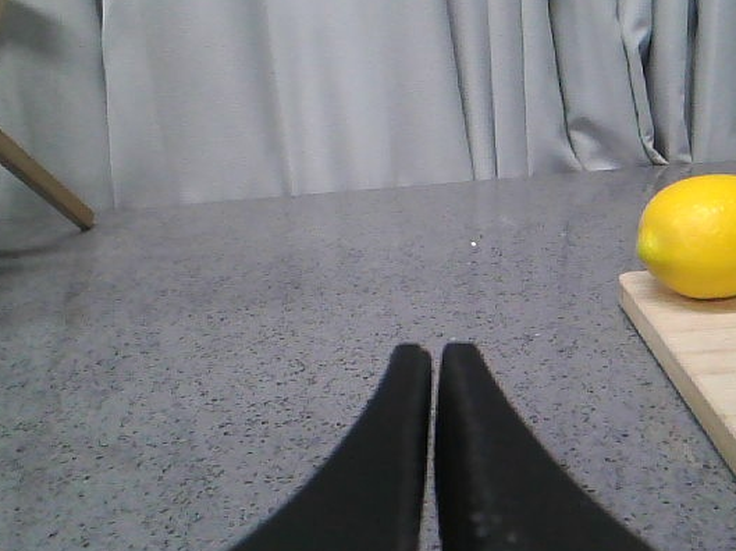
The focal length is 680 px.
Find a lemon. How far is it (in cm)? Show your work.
Position in the image: (718, 233)
Edge pixels: (717, 174), (717, 297)
Size in the image = 297 - 174 = 123 px
True size ≈ 6.5 cm
Distance = focal length × true size / size in the image = 680 × 6.5 / 123 = 35.9 cm
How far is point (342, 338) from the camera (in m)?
0.402
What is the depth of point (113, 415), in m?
0.342
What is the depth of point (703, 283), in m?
0.347
